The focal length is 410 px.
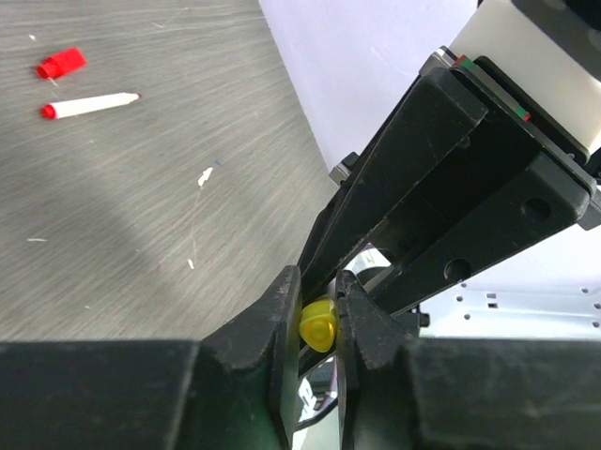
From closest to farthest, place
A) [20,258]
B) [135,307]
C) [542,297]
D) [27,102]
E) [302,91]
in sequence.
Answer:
[20,258]
[27,102]
[135,307]
[542,297]
[302,91]

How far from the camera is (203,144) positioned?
1.319 feet

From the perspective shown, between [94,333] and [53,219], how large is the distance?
0.077 metres

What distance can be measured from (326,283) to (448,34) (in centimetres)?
50.9

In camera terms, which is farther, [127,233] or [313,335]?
[127,233]

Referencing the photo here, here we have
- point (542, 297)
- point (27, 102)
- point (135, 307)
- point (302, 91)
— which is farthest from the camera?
point (302, 91)

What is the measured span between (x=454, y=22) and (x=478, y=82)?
1.588 ft

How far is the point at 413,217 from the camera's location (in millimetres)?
154

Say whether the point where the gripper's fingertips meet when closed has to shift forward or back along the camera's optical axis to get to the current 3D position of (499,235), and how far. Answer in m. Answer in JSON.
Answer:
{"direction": "back", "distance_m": 0.021}

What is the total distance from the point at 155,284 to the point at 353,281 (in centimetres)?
23.5

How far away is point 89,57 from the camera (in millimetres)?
310

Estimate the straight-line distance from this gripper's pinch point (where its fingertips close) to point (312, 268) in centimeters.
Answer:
0.4

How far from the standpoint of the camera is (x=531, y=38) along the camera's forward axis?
119mm

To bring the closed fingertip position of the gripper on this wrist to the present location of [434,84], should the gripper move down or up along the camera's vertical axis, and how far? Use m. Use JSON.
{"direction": "up", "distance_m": 0.061}

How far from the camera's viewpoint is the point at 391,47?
56.5 cm

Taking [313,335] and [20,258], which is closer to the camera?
[313,335]

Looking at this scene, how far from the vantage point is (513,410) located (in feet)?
0.098

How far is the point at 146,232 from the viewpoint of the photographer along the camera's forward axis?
320 mm

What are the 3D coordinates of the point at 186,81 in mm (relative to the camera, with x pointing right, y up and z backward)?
(-111, 140, -401)

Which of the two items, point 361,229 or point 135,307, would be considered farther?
point 135,307

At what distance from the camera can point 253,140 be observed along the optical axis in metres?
0.483

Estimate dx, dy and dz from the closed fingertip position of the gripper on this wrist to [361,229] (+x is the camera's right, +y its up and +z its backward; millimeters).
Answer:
(16, 17, 4)

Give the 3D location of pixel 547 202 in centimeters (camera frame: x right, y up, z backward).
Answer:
(7.4, 0.7, -11.7)

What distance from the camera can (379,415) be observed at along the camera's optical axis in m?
0.052

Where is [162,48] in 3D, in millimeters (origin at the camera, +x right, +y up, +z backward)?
(-127, 164, -382)

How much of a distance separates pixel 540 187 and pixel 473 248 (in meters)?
0.029

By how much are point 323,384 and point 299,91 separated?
0.422 metres
